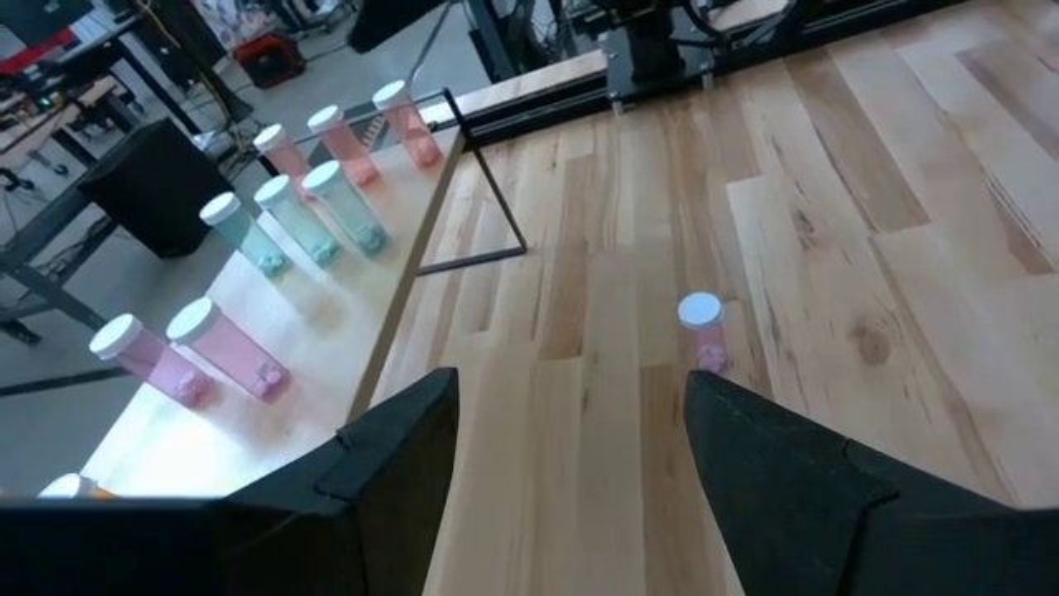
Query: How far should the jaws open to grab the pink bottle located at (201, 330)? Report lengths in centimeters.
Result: approx. 2.3 cm
